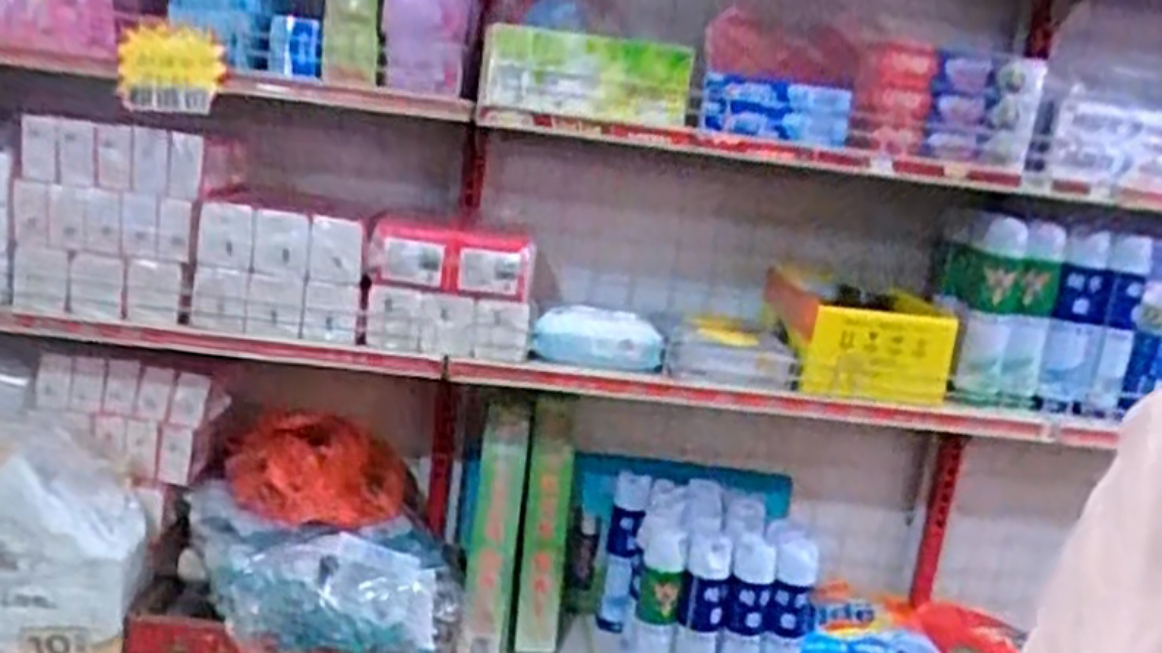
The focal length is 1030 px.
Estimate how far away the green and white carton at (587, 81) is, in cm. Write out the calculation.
Endpoints: (482, 65), (690, 91)
Physical size ≈ 27.9 cm
Apparent size = sqrt((690 - 482)^2 + (91 - 65)^2) = 210 px
Distance from the camera = focal length * physical size / apparent size = 1030 * 27.9 / 210 = 136.8 cm
